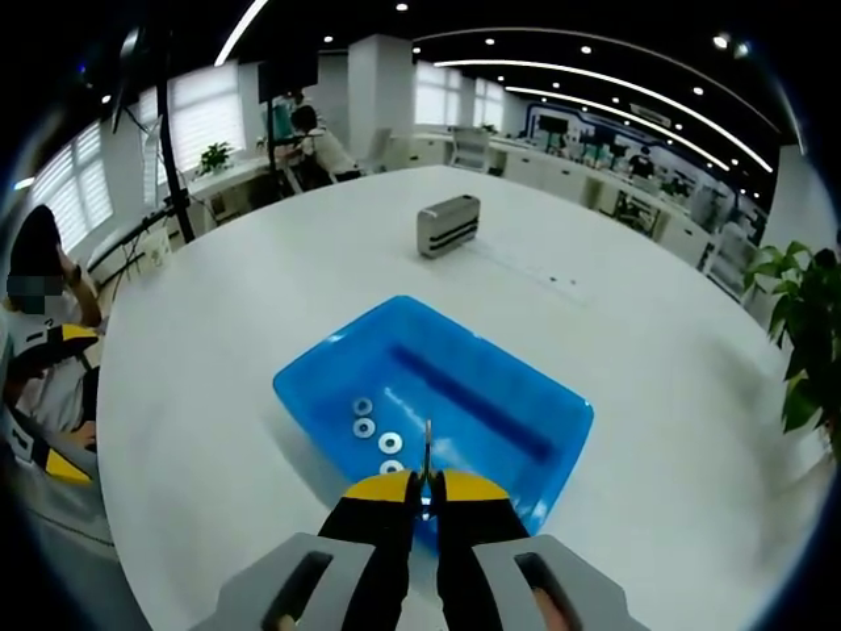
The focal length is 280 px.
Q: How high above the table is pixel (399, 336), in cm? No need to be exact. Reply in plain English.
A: It's 2 centimeters up.
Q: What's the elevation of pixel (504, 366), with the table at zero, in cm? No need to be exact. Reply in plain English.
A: It's 5 centimeters up.
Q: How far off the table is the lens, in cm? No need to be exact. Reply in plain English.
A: It's 18 centimeters up.
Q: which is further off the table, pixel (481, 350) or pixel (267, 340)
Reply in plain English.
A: It's pixel (481, 350).
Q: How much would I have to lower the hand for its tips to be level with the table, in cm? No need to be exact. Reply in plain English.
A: The tips are 5 centimeters up.
